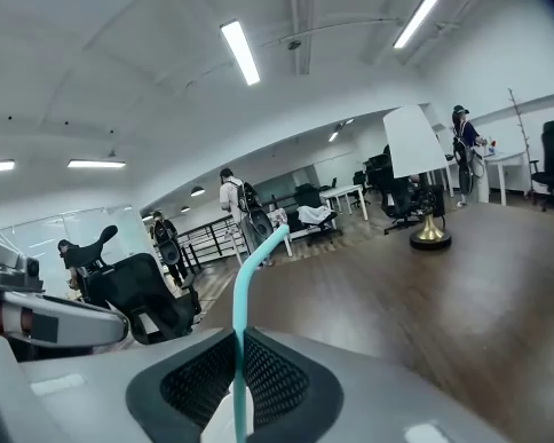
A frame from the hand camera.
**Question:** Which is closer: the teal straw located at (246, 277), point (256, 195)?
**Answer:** The teal straw located at (246, 277).

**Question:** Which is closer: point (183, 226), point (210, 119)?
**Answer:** Point (210, 119).

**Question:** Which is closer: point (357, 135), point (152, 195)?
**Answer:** Point (152, 195).

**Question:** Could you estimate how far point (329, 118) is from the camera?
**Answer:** 338 cm.

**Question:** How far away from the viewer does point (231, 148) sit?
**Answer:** 365 cm.

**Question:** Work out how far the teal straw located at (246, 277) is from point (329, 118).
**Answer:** 408 cm.

